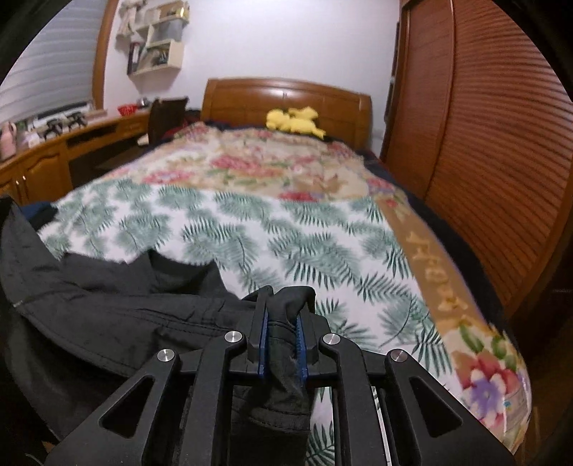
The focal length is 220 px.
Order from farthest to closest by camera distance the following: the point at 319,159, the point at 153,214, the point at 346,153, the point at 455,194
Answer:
the point at 346,153, the point at 319,159, the point at 455,194, the point at 153,214

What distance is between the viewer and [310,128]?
1.534 m

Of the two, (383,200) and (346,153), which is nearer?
(383,200)

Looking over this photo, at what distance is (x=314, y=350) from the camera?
76 mm

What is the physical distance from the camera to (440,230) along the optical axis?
1.703 feet

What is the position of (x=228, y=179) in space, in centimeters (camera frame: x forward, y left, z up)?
(80.2, 19.5, 22.4)

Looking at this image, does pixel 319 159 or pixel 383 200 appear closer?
pixel 383 200

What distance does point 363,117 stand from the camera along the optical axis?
1615 millimetres

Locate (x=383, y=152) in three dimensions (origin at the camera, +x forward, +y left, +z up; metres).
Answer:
(1.435, -0.773, 0.638)

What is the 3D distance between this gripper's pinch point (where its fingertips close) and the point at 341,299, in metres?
0.262

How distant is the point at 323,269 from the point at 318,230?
14.2 cm

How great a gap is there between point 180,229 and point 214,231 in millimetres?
85

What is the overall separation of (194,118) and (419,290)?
1.964m

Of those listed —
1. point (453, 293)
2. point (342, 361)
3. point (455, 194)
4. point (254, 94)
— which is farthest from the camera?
point (254, 94)

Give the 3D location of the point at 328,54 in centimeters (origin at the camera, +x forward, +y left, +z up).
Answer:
(139.8, -42.4, 160.3)

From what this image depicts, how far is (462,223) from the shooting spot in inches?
22.77

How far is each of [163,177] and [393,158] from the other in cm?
138.4

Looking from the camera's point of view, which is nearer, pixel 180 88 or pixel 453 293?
pixel 453 293

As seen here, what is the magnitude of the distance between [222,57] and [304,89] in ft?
2.785

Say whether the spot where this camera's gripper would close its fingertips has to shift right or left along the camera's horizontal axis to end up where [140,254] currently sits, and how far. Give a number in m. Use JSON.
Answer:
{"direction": "left", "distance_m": 0.288}

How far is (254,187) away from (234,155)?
0.491 metres

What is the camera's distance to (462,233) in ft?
1.887

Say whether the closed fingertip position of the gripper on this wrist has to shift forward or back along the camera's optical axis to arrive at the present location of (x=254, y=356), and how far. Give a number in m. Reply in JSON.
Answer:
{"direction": "back", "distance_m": 0.055}

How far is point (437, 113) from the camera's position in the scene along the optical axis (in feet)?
2.382

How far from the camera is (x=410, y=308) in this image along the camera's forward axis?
0.318 m

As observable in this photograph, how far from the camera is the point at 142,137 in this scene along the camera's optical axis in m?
1.509

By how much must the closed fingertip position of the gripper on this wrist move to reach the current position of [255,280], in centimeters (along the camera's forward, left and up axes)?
(25.3, 4.4, -3.8)
